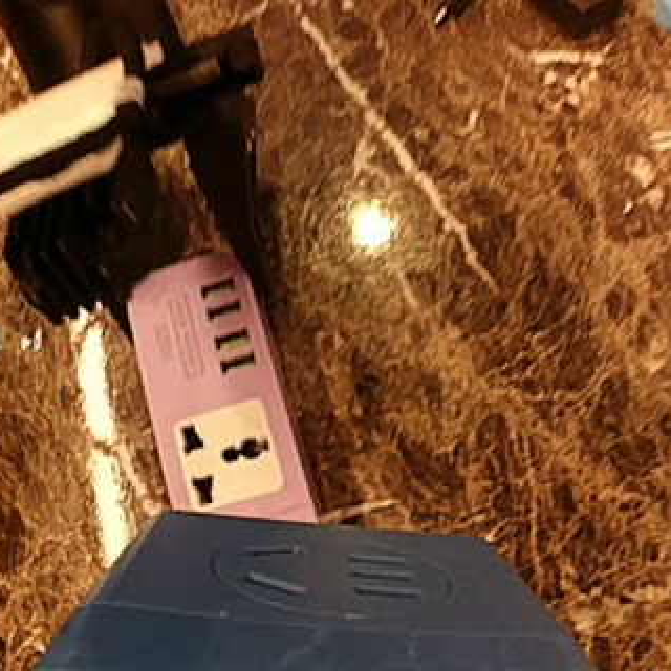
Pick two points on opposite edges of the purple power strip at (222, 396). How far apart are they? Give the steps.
Actual size ≈ 4.6 cm
Endpoints: (152, 416), (278, 382)
Size in pixels = sqrt((278 - 152)^2 + (416 - 382)^2) = 131 px
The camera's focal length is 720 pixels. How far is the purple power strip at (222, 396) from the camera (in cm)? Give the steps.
Distance = focal length * actual size / size in pixels = 720 * 4.6 / 131 = 25.3 cm
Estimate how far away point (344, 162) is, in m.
0.31
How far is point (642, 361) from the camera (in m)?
0.28
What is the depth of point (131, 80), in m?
0.19
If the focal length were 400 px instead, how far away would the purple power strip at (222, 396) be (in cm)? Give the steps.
Distance = focal length * actual size / size in pixels = 400 * 4.6 / 131 = 14.0 cm
